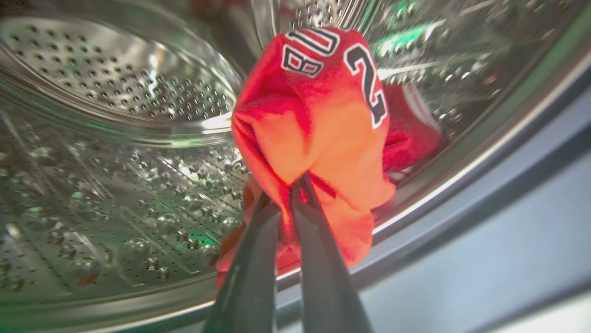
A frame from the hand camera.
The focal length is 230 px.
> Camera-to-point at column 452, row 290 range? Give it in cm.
15.5 centimeters
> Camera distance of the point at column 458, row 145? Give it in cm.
20.0 centimeters
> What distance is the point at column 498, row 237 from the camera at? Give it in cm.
14.9 centimeters
